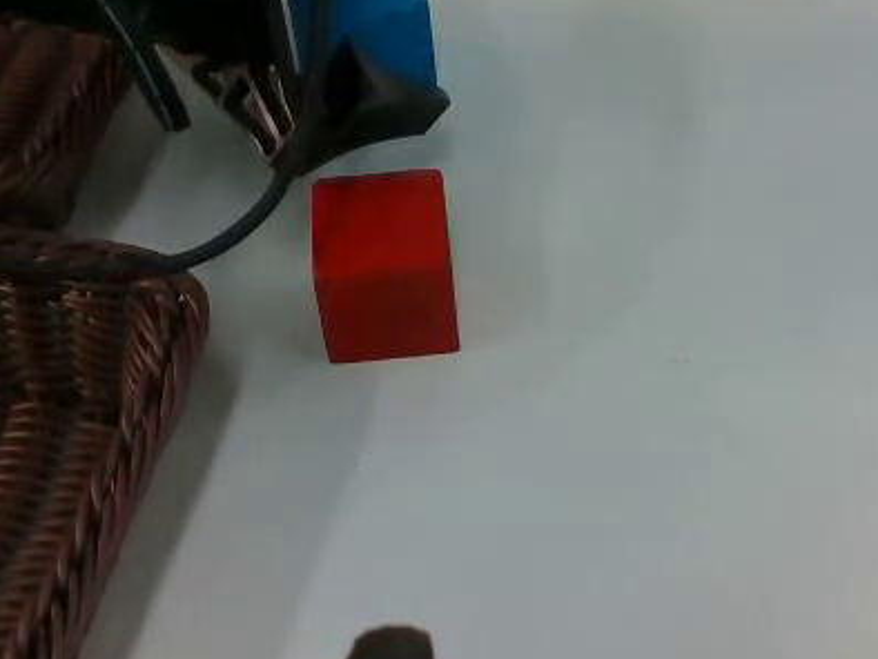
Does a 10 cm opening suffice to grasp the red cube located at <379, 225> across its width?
yes
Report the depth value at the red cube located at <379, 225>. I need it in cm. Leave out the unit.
47.4
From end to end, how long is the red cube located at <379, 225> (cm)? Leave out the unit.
6.5
